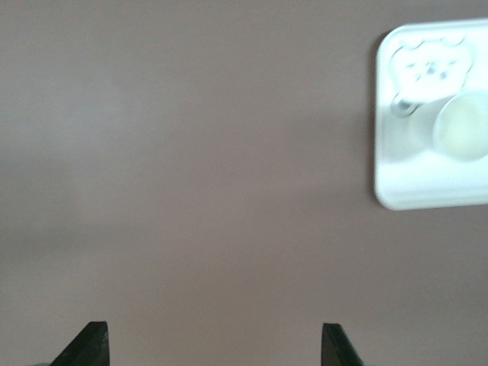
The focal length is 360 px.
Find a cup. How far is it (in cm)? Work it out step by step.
Location: (464, 125)
Endpoints: (459, 94), (459, 160)
Size in pixels = 160 - 94 = 66 px
Real size: about 7.5 cm
Depth = focal length * real size / size in pixels = 360 * 7.5 / 66 = 40.9 cm
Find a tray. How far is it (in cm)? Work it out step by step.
Location: (428, 63)
Endpoints: (454, 21), (454, 205)
Size in pixels = 205 - 21 = 184 px
Real size: about 22.6 cm
Depth = focal length * real size / size in pixels = 360 * 22.6 / 184 = 44.2 cm
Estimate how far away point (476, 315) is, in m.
0.520
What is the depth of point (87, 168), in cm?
47.0
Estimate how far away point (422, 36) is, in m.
0.431
